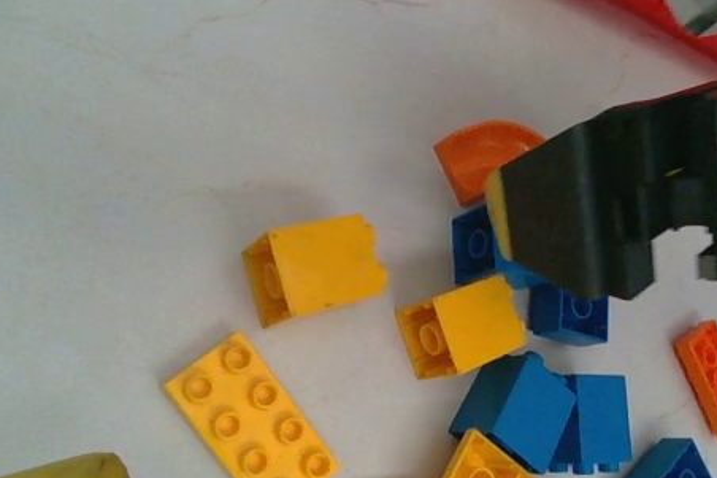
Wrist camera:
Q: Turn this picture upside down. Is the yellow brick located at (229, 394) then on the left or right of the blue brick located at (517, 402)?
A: right
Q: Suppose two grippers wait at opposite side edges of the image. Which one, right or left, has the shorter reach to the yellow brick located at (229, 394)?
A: left
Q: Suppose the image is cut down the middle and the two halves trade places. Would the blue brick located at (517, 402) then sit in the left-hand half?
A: yes
